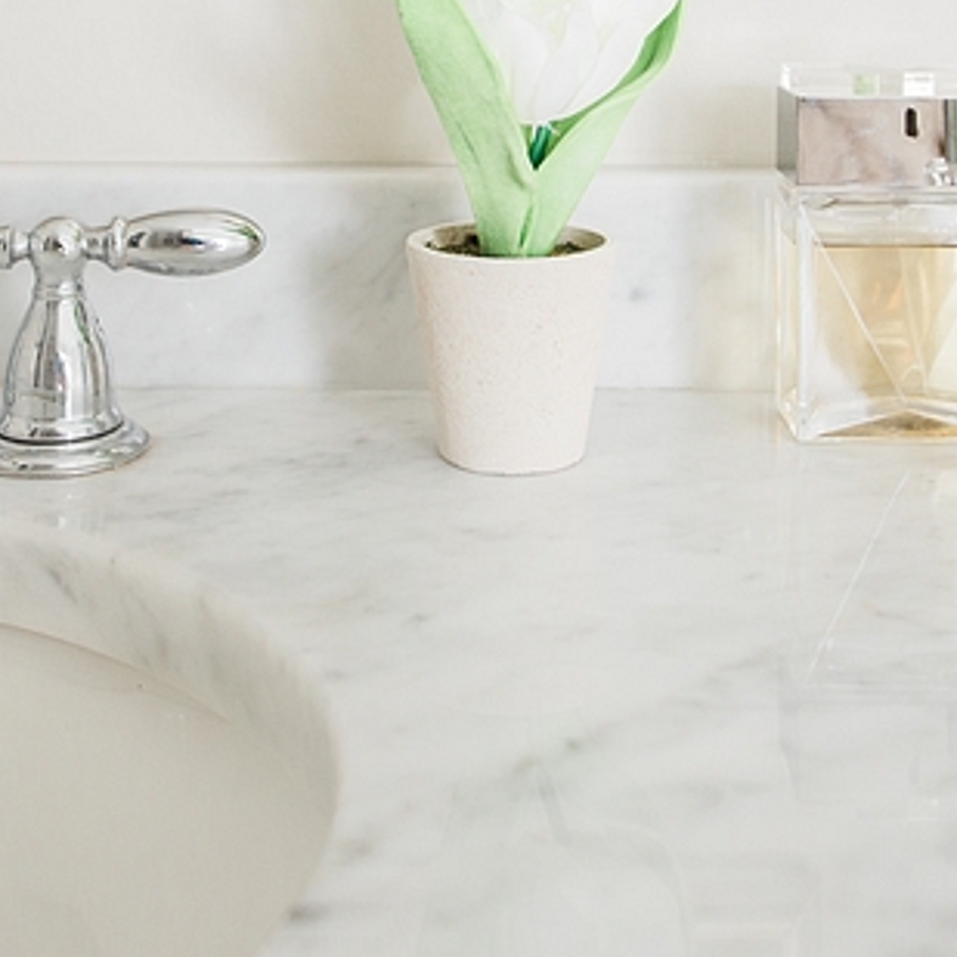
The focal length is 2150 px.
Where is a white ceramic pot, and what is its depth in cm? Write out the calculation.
Location: (509, 348)
Opposite edges: (472, 227), (524, 472)
Span in pixels = sqrt((524 - 472)**2 + (472 - 227)**2) = 250 px
Actual span ~ 7.3 cm
Distance from the camera = focal length * actual span / span in pixels = 2150 * 7.3 / 250 = 62.8 cm
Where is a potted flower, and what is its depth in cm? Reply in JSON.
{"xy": [521, 159], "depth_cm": 61.7}
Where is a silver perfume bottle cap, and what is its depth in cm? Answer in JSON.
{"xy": [893, 128], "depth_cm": 64.4}
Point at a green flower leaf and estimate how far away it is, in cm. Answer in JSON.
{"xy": [596, 128], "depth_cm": 62.6}
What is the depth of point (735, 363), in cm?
71.2
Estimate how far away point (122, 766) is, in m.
0.583
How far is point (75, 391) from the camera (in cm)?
64.6
